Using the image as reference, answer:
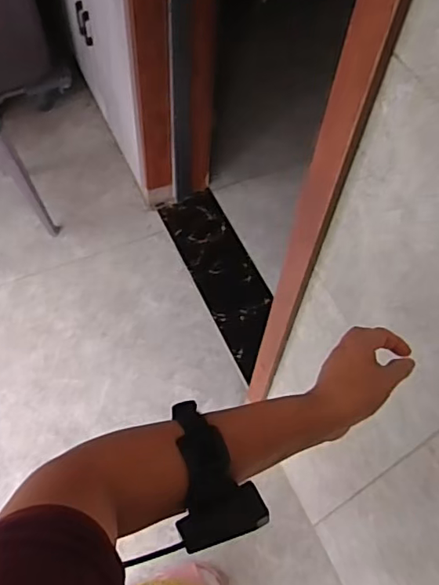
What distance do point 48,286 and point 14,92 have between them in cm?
91.1

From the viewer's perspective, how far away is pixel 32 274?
1.811 metres

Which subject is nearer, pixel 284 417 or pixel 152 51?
pixel 284 417

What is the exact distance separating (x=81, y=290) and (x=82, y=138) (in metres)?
0.735

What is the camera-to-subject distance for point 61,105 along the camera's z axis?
223.4 centimetres

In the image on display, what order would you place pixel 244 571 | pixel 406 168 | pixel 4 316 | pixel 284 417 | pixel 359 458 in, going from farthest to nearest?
pixel 4 316, pixel 244 571, pixel 359 458, pixel 406 168, pixel 284 417

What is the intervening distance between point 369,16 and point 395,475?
2.280 ft

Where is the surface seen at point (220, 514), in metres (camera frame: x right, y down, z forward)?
(0.001, 0.176, 0.412)

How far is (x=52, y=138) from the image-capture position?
2.193m

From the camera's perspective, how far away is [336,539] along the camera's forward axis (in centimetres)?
129.4

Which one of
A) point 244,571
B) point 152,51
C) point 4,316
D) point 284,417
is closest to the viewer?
point 284,417

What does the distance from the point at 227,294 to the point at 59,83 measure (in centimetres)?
115.9

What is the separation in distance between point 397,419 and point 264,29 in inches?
86.35

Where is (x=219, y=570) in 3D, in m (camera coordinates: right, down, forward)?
(-0.001, 0.726, 1.351)

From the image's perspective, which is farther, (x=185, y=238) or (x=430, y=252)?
(x=185, y=238)

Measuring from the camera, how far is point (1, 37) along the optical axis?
2.117 metres

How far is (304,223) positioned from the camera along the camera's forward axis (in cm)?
87.2

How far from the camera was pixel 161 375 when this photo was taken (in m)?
1.645

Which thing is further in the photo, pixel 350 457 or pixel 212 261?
pixel 212 261

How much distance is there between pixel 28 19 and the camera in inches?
81.84

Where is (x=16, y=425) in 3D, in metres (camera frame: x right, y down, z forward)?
(-0.600, 0.394, 1.535)

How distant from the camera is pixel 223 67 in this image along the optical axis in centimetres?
253.0

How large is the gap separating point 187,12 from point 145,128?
358 millimetres
